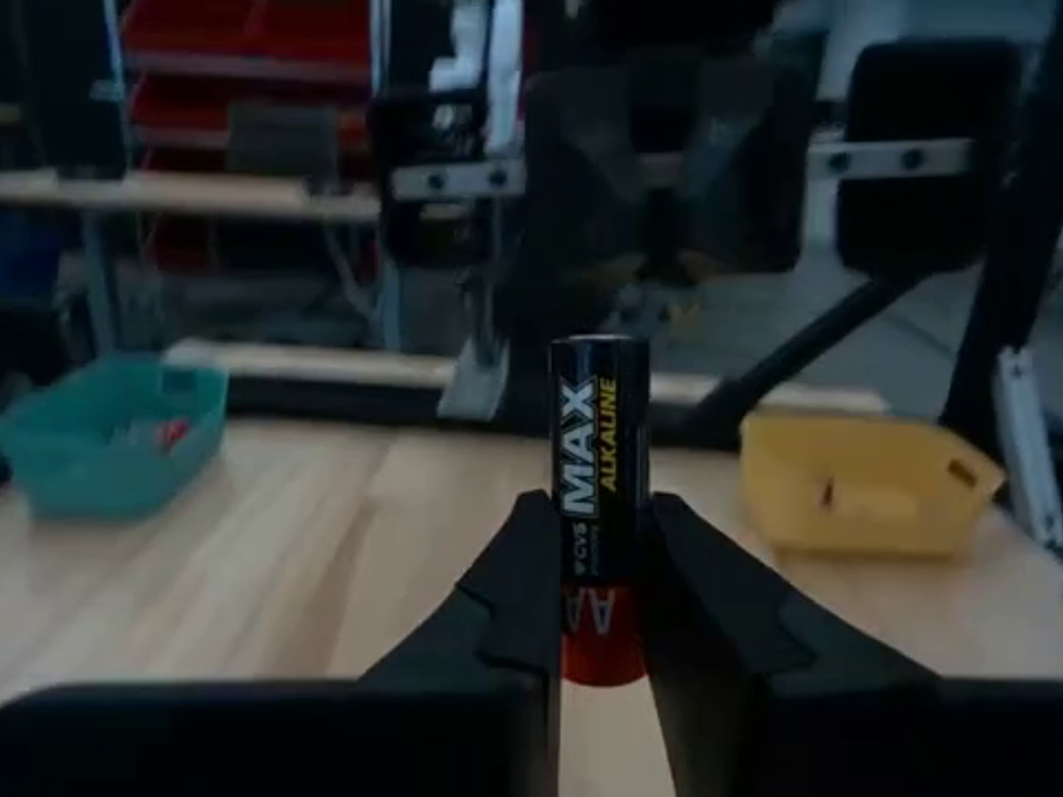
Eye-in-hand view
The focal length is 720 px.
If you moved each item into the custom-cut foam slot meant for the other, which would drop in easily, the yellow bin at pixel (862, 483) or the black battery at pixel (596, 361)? the black battery
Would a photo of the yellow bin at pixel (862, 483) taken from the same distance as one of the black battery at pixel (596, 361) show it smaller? no
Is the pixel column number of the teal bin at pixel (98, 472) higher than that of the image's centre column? no
